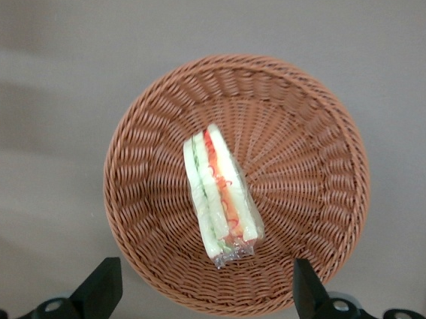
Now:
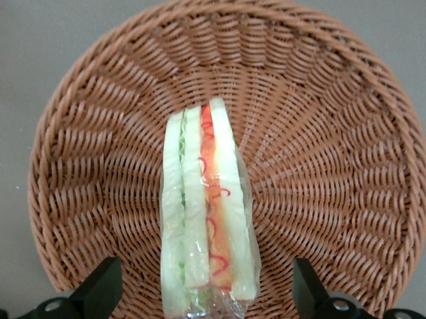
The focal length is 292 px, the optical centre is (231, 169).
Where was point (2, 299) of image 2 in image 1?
hidden
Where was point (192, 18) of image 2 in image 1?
[184, 79]
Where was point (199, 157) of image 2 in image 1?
[208, 166]
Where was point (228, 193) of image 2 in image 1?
[230, 183]
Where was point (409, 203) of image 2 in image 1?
[353, 163]
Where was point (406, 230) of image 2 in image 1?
[355, 181]
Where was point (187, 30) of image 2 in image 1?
[182, 86]
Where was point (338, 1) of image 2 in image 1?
[279, 36]
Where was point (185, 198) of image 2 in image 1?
[206, 192]
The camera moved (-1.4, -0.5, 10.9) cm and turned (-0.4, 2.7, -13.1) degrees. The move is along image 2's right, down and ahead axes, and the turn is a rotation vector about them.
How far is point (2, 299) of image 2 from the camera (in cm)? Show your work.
In image 1: hidden, so can't triangulate
Depth ≈ 27.4 cm
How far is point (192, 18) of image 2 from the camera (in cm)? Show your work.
In image 1: (184, 79)
Lens distortion: small
Without the rotation = (184, 79) rotated by (0.4, -2.7, 13.1) degrees = (192, 66)
Disparity in y = 66 − 18 = 48 px
Pixels from centre = 66 − 169 = -103 px
Depth = (focal length × move down − pixels from centre × move ahead) / disparity = (292 × (-0.5) − (-103) × 10.9) / 48 = (-146 − (-1122.7)) / 48 = 976.7 / 48 = 20.3 cm
